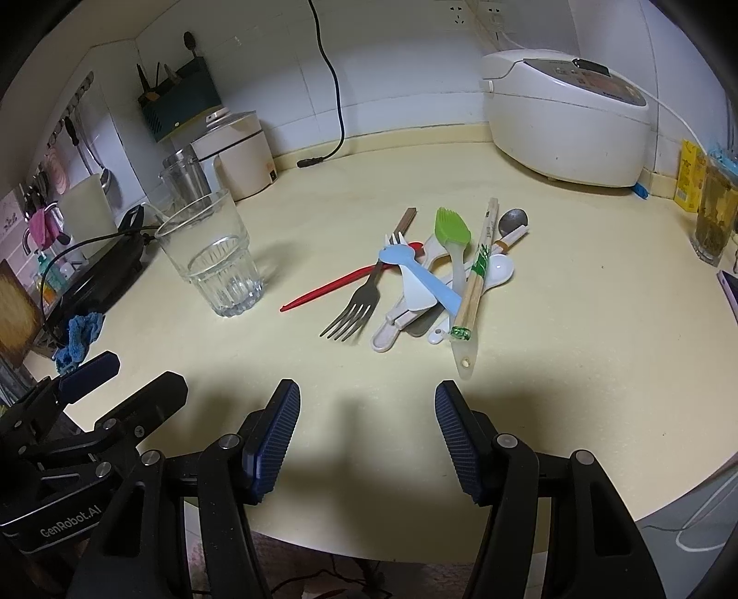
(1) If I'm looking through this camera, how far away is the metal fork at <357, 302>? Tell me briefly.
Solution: 23.4 centimetres or so.
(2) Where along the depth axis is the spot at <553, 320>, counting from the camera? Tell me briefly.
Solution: Maybe 17.5 centimetres.
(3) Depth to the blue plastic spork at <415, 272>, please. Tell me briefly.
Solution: Depth: 21.6 centimetres.
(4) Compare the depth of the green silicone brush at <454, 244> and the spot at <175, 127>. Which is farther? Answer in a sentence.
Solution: I'd go with the spot at <175, 127>.
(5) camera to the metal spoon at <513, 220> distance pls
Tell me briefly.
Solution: Roughly 24.7 centimetres.
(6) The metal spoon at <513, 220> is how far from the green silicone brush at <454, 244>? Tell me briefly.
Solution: Straight line: 8.4 centimetres.
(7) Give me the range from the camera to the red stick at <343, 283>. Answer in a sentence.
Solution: It's roughly 25.6 centimetres from the lens.
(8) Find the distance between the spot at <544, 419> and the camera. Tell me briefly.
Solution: 13.2 centimetres from the camera.
